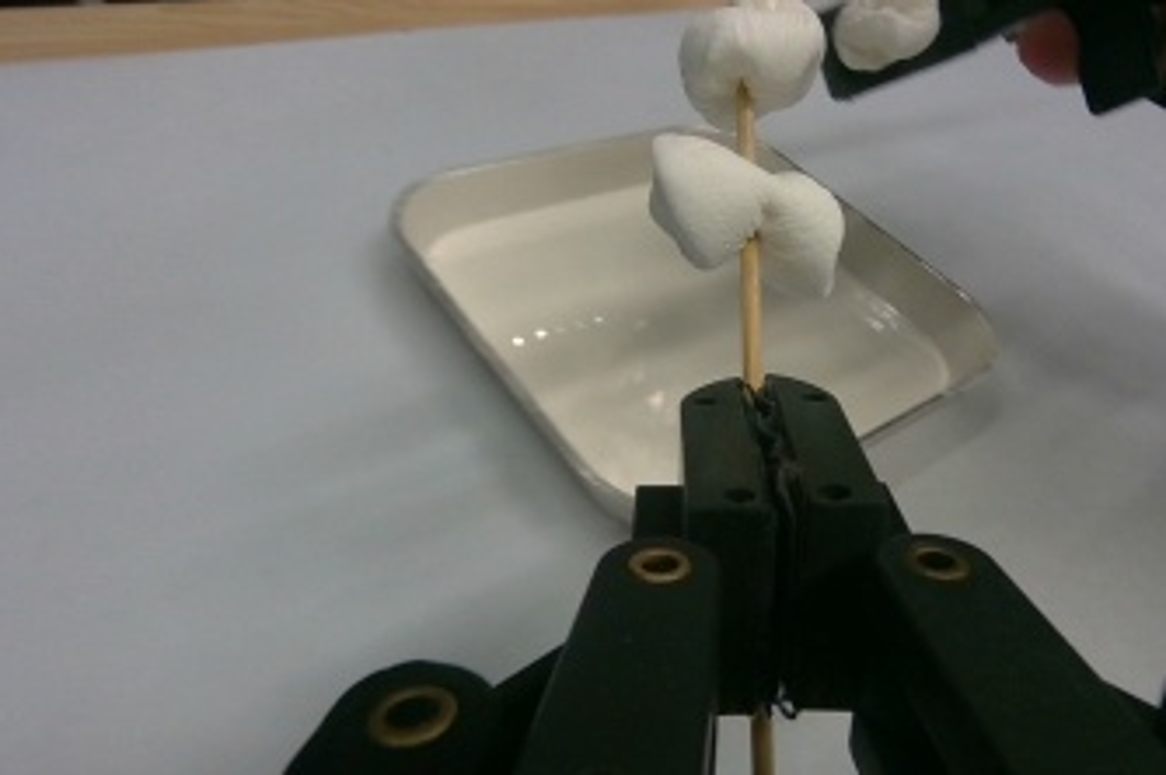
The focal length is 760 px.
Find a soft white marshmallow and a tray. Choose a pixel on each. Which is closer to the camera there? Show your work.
Soft white marshmallow: at (755, 43), depth ≈ 16.0 cm
Tray: at (602, 326), depth ≈ 23.2 cm
Compare the depths: 16.0 < 23.2
Closer: soft white marshmallow
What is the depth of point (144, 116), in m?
0.265
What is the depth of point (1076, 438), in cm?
24.1
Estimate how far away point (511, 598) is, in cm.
16.8
